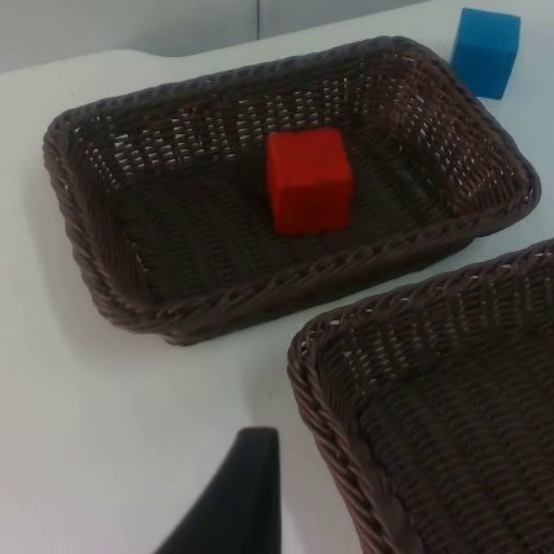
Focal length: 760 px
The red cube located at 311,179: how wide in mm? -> 56 millimetres.
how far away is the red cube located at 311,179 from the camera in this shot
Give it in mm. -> 484 millimetres.
